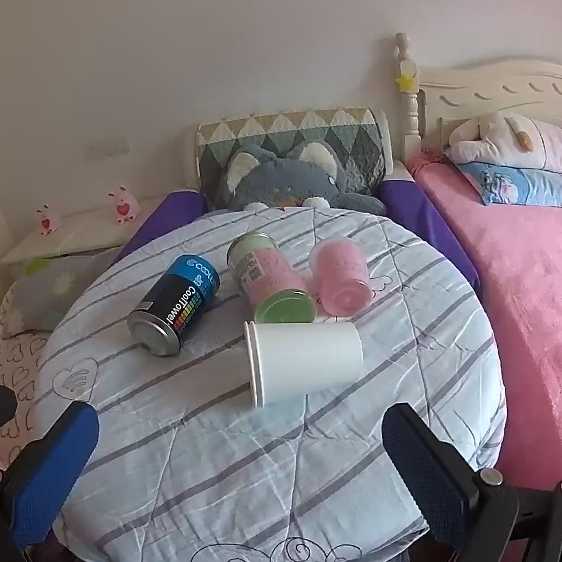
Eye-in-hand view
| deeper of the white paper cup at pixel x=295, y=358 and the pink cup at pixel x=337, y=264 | The pink cup |
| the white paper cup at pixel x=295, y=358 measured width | 56 mm |
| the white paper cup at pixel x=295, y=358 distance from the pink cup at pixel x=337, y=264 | 135 mm |
